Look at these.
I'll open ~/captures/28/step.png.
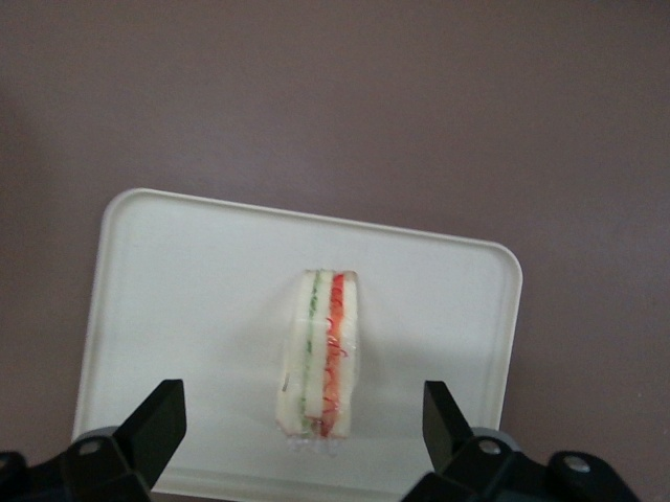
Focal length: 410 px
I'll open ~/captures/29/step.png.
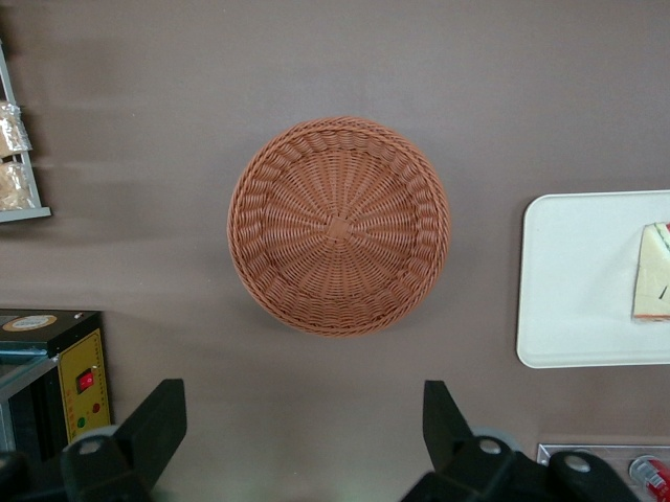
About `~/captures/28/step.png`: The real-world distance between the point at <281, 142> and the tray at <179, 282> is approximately 15.6 cm.
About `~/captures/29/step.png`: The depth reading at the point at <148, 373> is 64.3 cm.
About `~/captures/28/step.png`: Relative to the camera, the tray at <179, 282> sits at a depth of 36.3 cm.
